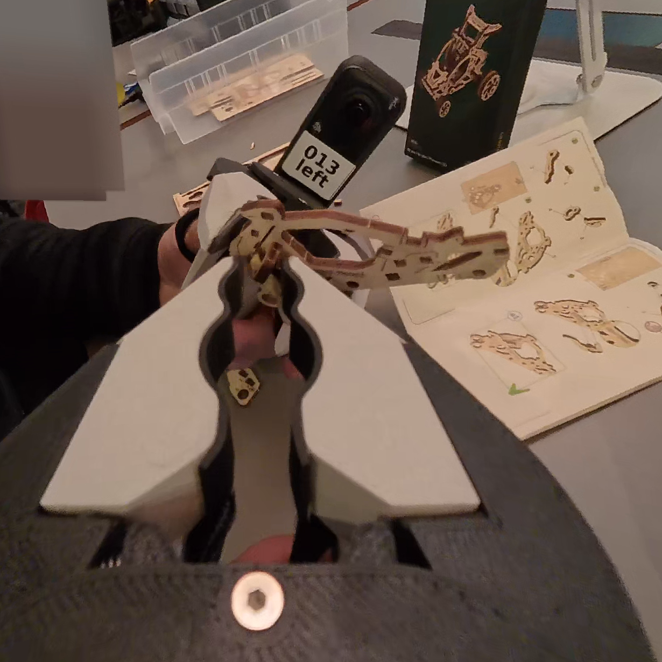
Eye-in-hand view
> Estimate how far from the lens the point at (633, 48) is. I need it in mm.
481 millimeters from the camera.
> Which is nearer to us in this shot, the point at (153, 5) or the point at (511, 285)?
It looks like the point at (511, 285) is nearer.
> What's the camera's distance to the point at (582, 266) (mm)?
Depth: 311 millimeters.
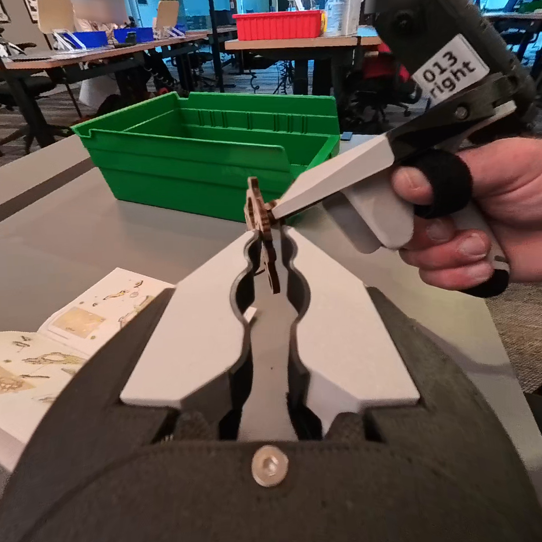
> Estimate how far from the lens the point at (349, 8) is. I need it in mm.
1330 millimeters from the camera.
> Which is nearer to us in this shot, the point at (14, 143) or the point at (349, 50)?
It looks like the point at (349, 50) is nearer.
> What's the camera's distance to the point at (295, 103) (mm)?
Depth: 432 millimeters.
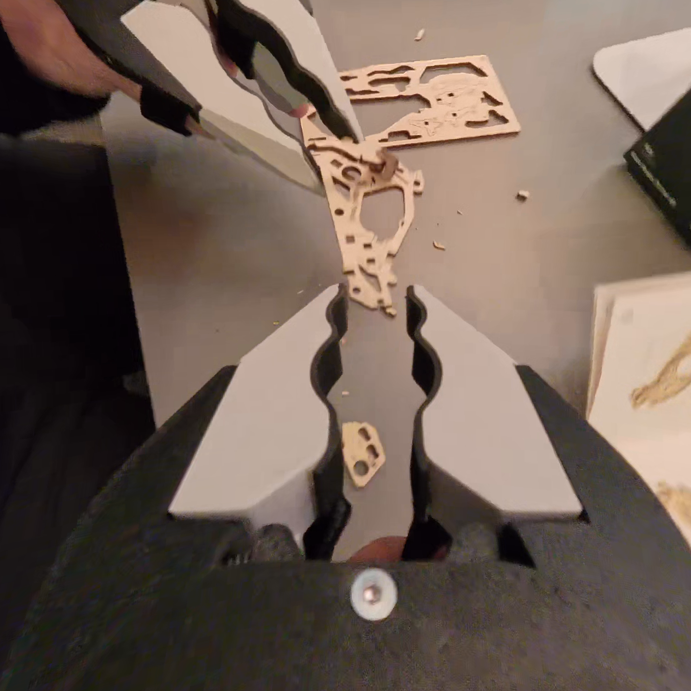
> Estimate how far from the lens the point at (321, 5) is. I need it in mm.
344 millimeters from the camera.
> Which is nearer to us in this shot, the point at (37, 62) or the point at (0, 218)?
It looks like the point at (37, 62) is nearer.
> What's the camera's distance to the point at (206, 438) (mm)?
Depth: 79 millimeters.
